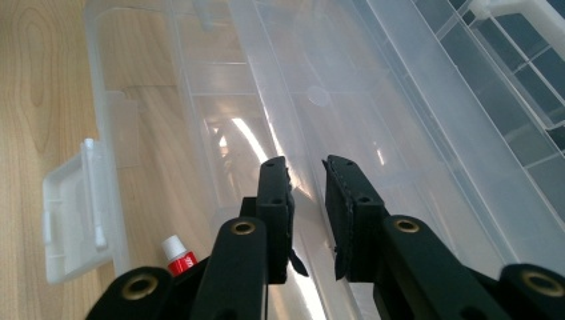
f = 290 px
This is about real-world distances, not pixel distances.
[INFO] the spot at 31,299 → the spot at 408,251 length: 24.6 centimetres
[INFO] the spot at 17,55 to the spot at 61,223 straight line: 20.2 centimetres
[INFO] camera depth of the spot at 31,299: 19.3 centimetres
